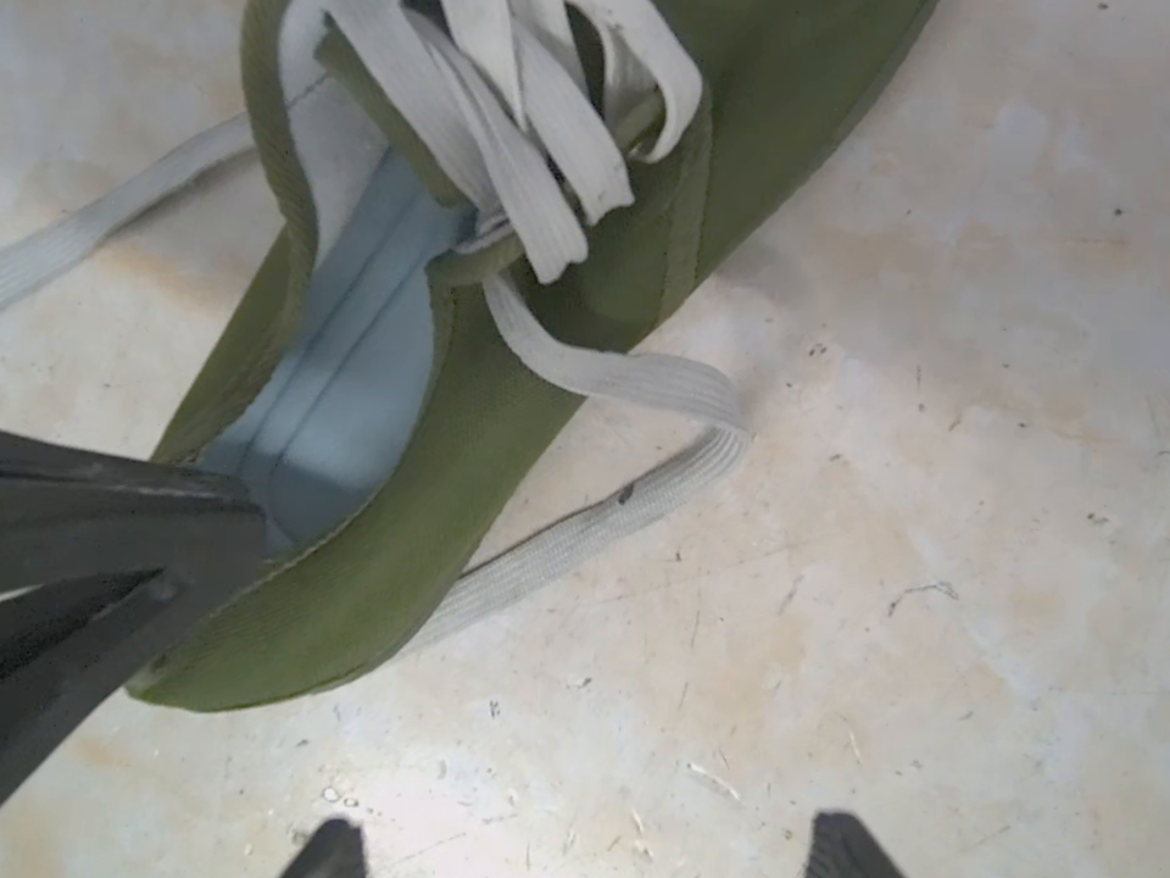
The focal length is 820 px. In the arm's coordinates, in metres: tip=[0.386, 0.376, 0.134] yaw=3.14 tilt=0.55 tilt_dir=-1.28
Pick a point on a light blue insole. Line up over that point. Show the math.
Light blue insole: pixel (340, 373)
Spot straight below the gripper: (676, 595)
Error right in the image ≈ -0.058 m
Error up in the image ≈ 0.050 m
Image right, in the arm's axes = (cos(yaw), sin(yaw)) = (cos(3.14), sin(3.14)) = (-1.000, 0.002)
Image up, in the arm's axes = (-sin(yaw), cos(yaw)) = (-0.002, -1.000)
Move = error right · image right + error up · image up = -0.058 · (-1.000, 0.002) + 0.050 · (-0.002, -1.000) = (0.058, -0.050) m
New position = tip + move = (0.386, 0.376) + (0.058, -0.050) = (0.444, 0.326) m
Length of the move = √(0.058² + (-0.050)²) = 0.077 m
Lined up before moving (within 0.02 m)? 0.077 ≥ 0.02, so no
